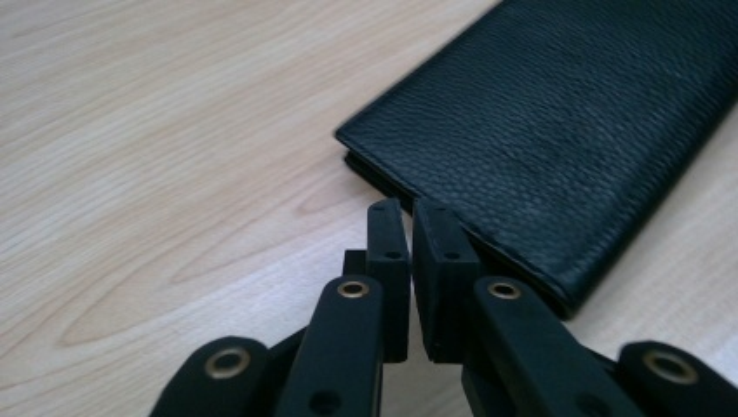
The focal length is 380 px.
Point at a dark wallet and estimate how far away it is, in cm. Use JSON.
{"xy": [543, 127], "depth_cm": 11.5}
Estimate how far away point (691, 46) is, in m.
0.13
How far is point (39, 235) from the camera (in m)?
0.15
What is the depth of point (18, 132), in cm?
18.1
